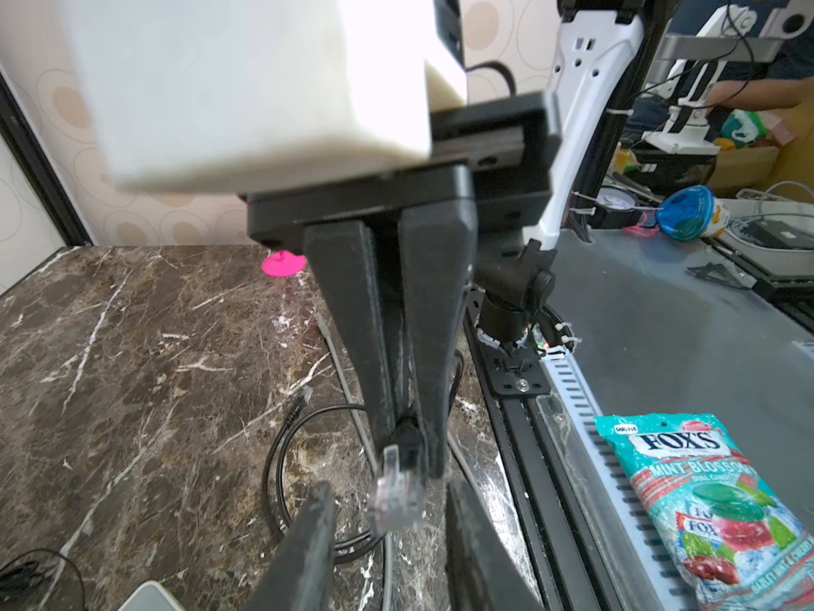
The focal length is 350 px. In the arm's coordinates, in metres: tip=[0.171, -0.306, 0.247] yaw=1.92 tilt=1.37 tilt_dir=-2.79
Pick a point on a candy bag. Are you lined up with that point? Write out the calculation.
Candy bag: at (746, 554)
Where the gripper would land if lowered straight down: (386, 502)
Offset right in the image ≈ 0.278 m
Offset up in the image ≈ 0.053 m, after correcting for the viewing angle (in raw pixels, the point is below the landing spot)
Image right, in the arm's axes = (cos(yaw), sin(yaw)) = (cos(1.92), sin(1.92)) = (-0.342, 0.940)
Image up, in the arm's axes = (-sin(yaw), cos(yaw)) = (-0.940, -0.342)
Move = offset right × image right + offset up × image up = 0.278 × (-0.342, 0.940) + 0.053 × (-0.940, -0.342) = (-0.145, 0.243) m
Target = tip + move = (0.171, -0.306) + (-0.145, 0.243) = (0.026, -0.063) m
Distance to move = √((-0.145)² + 0.243²) = 0.283 m
Lined up (within 0.02 m)? 0.283 ≥ 0.02, so no
